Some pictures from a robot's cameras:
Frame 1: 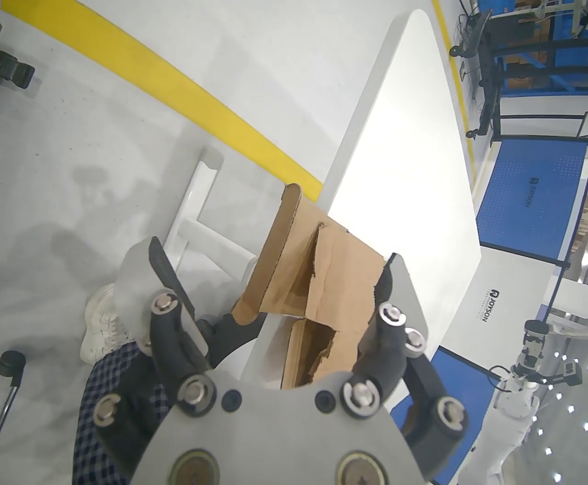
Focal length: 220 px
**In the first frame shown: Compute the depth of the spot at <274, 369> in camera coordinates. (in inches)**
6.6 inches.

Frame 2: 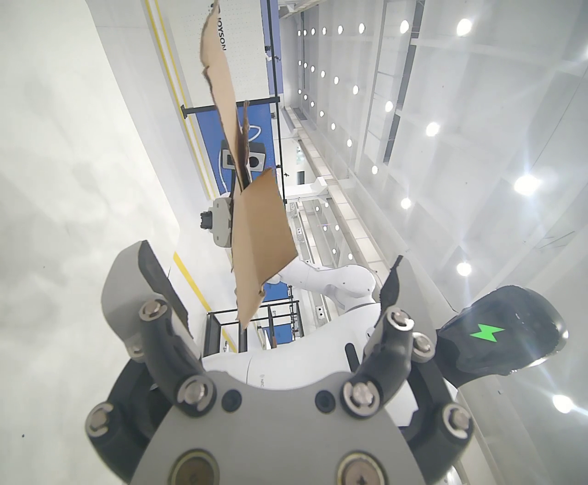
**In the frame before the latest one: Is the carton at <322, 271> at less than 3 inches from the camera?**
no

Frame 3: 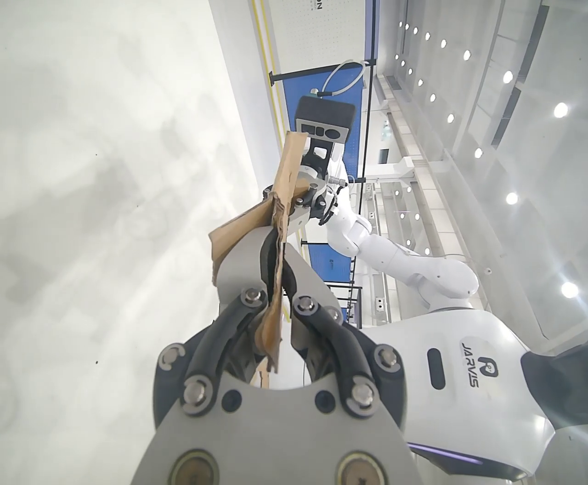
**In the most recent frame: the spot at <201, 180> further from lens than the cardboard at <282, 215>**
yes

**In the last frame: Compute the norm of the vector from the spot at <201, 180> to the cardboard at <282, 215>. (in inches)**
About 13.9 inches.

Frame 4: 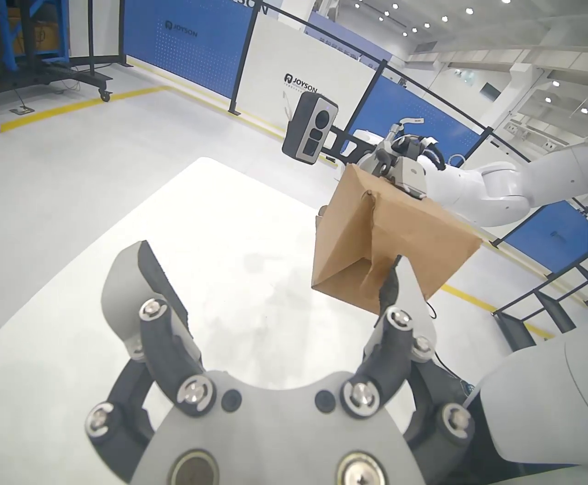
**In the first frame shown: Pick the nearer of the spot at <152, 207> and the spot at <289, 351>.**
That would be the spot at <289, 351>.

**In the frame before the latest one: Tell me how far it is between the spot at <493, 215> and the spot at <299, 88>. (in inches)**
169.8 inches

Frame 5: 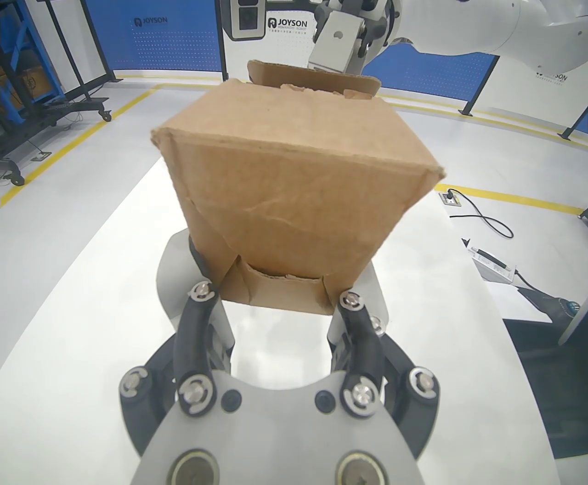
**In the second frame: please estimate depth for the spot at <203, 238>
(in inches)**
It's roughly 110.3 inches from the lens.

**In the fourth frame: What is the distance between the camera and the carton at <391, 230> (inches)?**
Roughly 5.0 inches.

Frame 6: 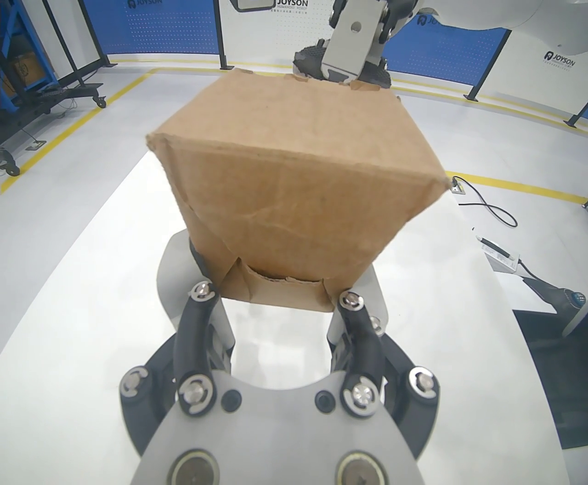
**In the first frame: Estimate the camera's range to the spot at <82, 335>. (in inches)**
The camera is 23.3 inches from the spot at <82, 335>.

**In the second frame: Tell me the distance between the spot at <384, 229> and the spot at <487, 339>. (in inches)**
I get 211.7 inches.

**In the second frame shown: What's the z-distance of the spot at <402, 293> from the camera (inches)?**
About 3.7 inches from the camera.

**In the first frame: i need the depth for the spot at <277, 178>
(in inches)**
I'd estimate 34.2 inches.

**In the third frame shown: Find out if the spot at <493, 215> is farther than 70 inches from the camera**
yes

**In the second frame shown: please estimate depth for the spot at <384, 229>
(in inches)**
210.1 inches from the camera.

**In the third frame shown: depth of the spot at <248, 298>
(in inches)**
It's 3.4 inches away.

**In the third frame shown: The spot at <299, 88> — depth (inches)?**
I'd say 101.7 inches.

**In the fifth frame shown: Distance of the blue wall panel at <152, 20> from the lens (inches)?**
Around 85.5 inches.

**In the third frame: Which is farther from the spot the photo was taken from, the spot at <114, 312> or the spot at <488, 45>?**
The spot at <488, 45> lies farther out.

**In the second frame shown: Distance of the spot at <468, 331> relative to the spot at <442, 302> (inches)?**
~181.0 inches

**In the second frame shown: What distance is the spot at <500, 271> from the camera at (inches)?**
Around 126.9 inches.

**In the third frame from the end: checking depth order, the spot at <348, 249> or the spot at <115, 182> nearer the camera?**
The spot at <348, 249>, I think.

